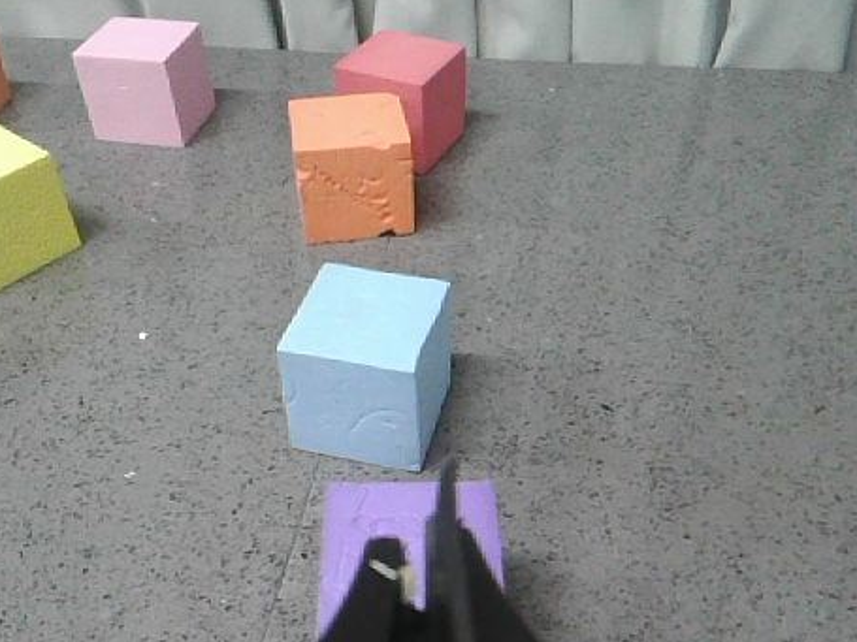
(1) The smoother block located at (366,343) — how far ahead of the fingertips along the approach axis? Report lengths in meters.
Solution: around 0.253 m
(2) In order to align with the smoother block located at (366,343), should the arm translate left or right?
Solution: left
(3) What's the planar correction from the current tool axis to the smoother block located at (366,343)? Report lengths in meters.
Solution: 0.020 m left and 0.057 m down
